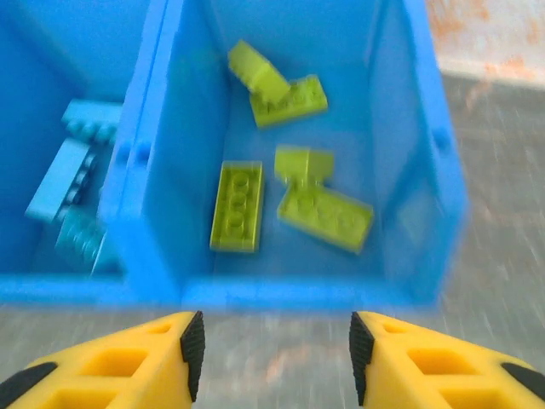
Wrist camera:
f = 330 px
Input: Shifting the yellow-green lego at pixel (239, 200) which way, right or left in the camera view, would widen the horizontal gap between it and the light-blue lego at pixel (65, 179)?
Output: Right.
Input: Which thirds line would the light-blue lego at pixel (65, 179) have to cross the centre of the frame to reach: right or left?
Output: Right.
